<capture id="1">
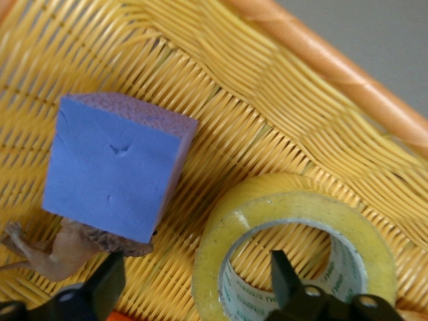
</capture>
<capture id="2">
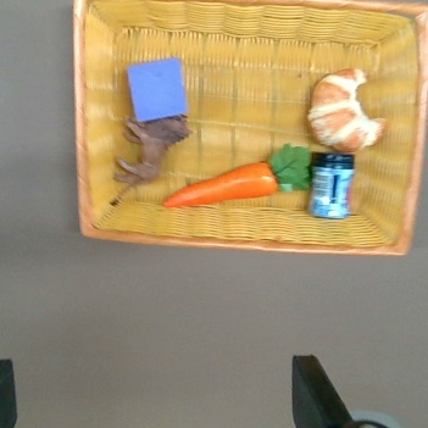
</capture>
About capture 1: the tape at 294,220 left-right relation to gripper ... Right.
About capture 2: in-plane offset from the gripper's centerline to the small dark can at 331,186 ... Right: 7.3 inches / up: 0.8 inches.
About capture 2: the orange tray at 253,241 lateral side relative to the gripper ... Right.
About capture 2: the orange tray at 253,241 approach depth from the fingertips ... 15.5 inches.
